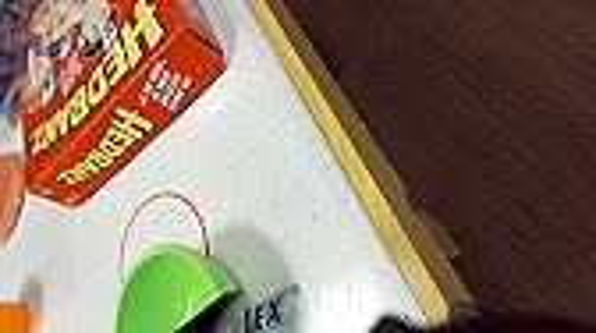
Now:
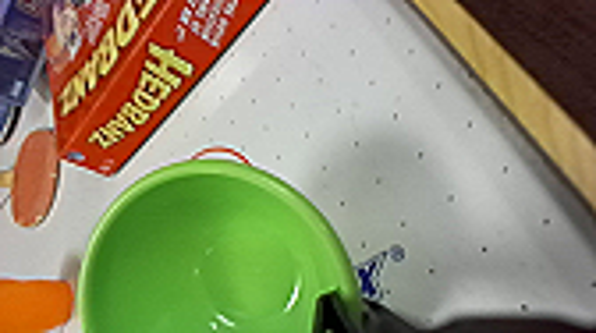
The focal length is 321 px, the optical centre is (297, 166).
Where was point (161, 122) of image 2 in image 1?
[124, 164]
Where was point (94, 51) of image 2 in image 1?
[65, 102]
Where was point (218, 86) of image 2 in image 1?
[173, 142]
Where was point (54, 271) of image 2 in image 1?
[13, 292]
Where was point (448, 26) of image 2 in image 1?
[329, 133]
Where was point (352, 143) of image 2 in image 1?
[271, 203]
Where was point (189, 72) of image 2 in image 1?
[150, 128]
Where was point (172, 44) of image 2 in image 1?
[136, 106]
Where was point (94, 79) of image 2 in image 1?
[65, 127]
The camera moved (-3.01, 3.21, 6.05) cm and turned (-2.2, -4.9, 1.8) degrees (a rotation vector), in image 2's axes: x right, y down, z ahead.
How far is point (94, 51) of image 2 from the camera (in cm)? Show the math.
In image 1: (65, 102)
Lens distortion: small
Without the rotation = (65, 102) rotated by (2.2, 4.9, -1.8) degrees = (101, 100)
Shift in y = 100 - 51 = 49 px
Pixels from centre = 100 - 166 = -66 px
Depth = (focal length * move down - pixels from centre * move ahead) / shift = (321 * 3.21 - (-66) * 6.05) / 49 = (1030.41 - (-399.3)) / 49 = 1429.71 / 49 = 29.2 cm
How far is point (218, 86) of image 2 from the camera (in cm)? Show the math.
In image 1: (173, 142)
Lens distortion: small
Without the rotation = (173, 142) rotated by (2.2, 4.9, -1.8) degrees = (202, 134)
Shift in y = 134 - 86 = 48 px
Pixels from centre = 134 - 166 = -32 px
Depth = (focal length * move down - pixels from centre * move ahead) / shift = (321 * 3.21 - (-32) * 6.05) / 48 = (1030.41 - (-193.6)) / 48 = 1224.01 / 48 = 25.5 cm
